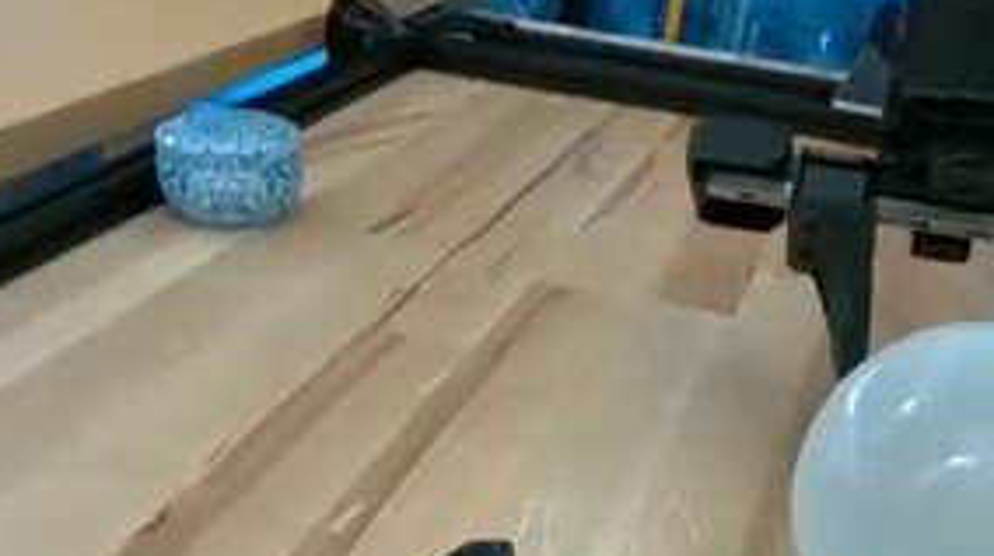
For a 5 inches opening, is the small blue patterned cup at (225, 148) narrow enough? True or false? true
Compare the depth of the bulb at (974, 459) and the small blue patterned cup at (225, 148). Which is farther? Probably the small blue patterned cup.
